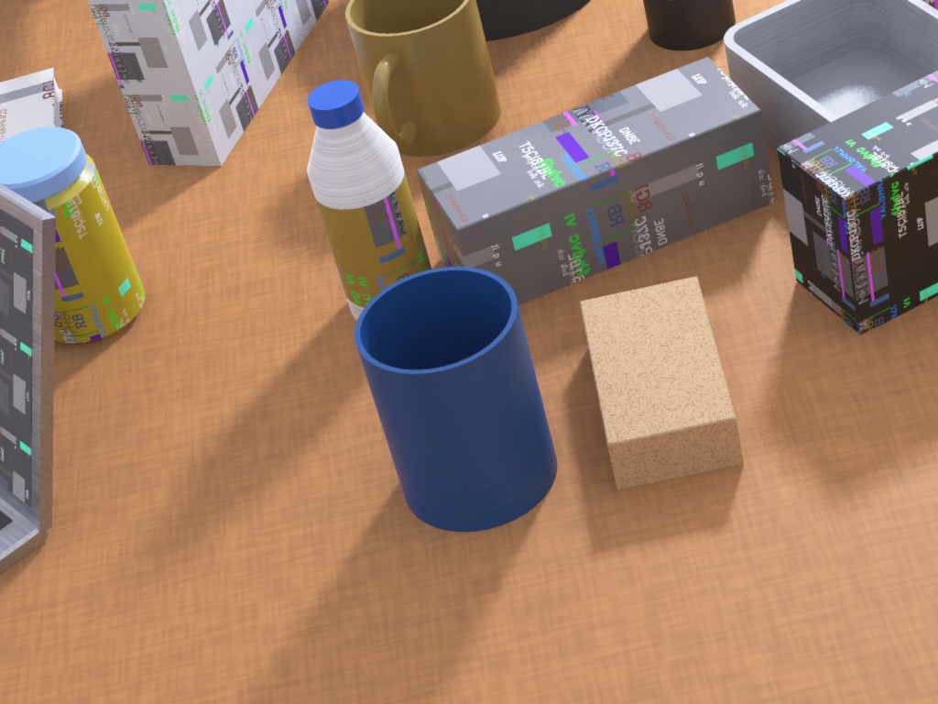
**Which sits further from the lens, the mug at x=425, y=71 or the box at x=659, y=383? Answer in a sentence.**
Between the box at x=659, y=383 and the mug at x=425, y=71, the object deeper in the scene is the mug.

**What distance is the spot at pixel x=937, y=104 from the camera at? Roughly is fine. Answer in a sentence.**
The range from the camera to the spot at pixel x=937, y=104 is 4 feet.

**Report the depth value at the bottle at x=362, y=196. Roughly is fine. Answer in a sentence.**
The distance between the lens and the bottle at x=362, y=196 is 4 feet.

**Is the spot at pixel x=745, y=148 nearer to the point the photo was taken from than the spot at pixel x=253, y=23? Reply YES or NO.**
YES

